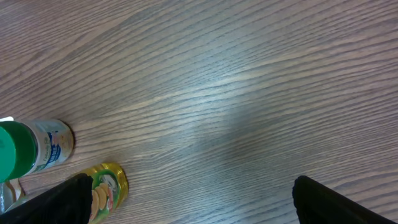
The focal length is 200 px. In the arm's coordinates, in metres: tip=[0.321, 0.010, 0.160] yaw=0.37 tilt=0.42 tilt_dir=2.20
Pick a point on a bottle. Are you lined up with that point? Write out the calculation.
Bottle: at (106, 190)
Spot straight below the gripper: (212, 135)
Error right in the image ~ -0.122 m
Error up in the image ~ -0.063 m
Image right, in the arm's axes = (cos(yaw), sin(yaw)) = (cos(0.37), sin(0.37)) = (0.932, 0.362)
Image up, in the arm's axes = (-sin(yaw), cos(yaw)) = (-0.362, 0.932)
Move = error right * image right + error up * image up = -0.122 * (0.932, 0.362) + (-0.063) * (-0.362, 0.932) = (-0.091, -0.103) m
Target = tip + move = (0.321, 0.010) + (-0.091, -0.103) = (0.230, -0.093) m
Distance to move = sqrt((-0.091)**2 + (-0.103)**2) = 0.137 m
Lined up (within 0.02 m)? 0.137 >= 0.02, so no
